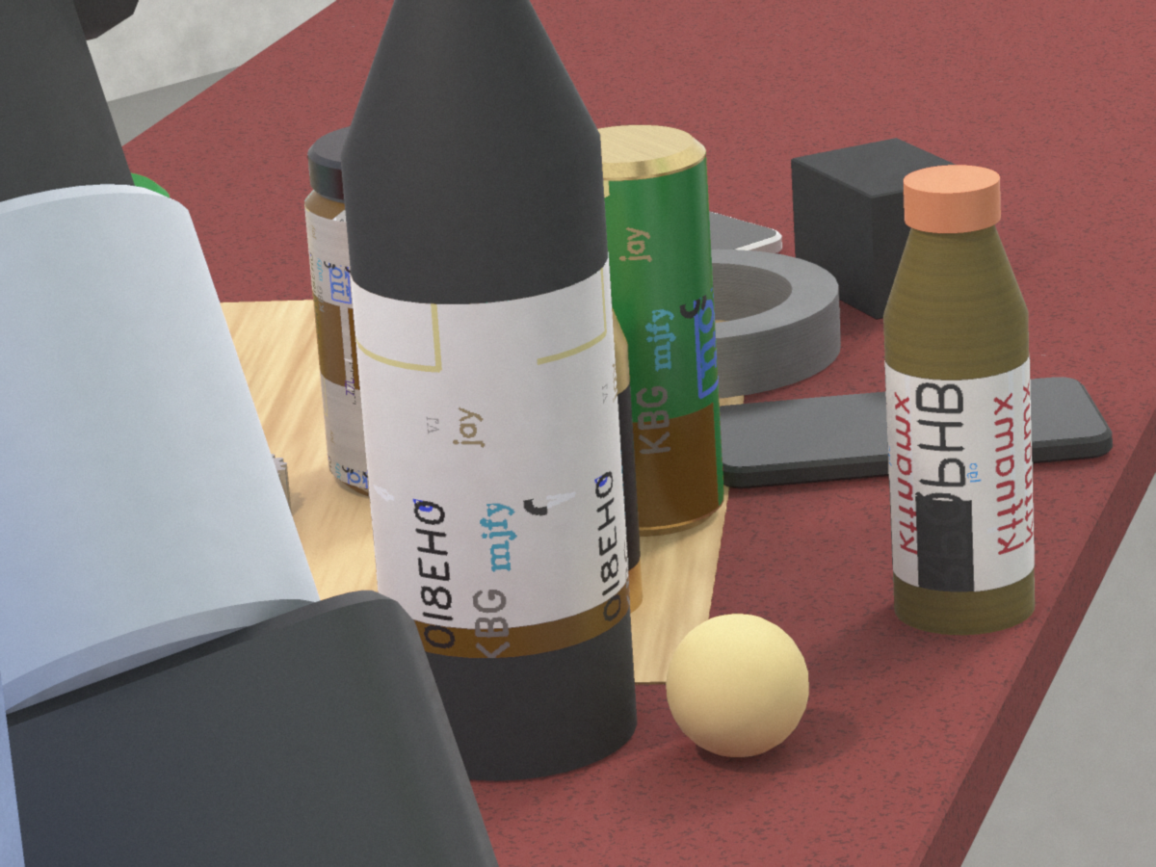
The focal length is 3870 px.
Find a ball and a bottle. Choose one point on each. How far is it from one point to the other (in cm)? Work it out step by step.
Ball: pixel (737, 685), depth ≈ 113.9 cm
Bottle: pixel (958, 412), depth ≈ 121.2 cm
Difference across the image ≈ 10.8 cm
Depth difference = 121.2 − 113.9 = 7.3 cm
Total distance = √(difference across the image² + depth difference²) = √(10.8² + 7.3²) = 13.0 cm
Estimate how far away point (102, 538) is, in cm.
62.2
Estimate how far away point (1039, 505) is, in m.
1.339
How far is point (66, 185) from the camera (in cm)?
64.9
